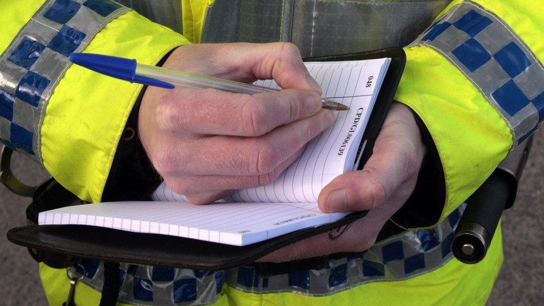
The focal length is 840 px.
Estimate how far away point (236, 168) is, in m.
0.433
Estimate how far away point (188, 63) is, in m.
0.466
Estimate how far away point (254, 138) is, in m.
0.432
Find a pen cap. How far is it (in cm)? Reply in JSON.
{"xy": [115, 67], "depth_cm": 40.2}
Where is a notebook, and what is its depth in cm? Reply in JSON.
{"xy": [267, 199], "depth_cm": 46.0}
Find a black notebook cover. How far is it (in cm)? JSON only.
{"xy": [190, 247], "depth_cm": 39.5}
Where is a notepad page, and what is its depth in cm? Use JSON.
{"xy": [195, 220], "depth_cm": 40.3}
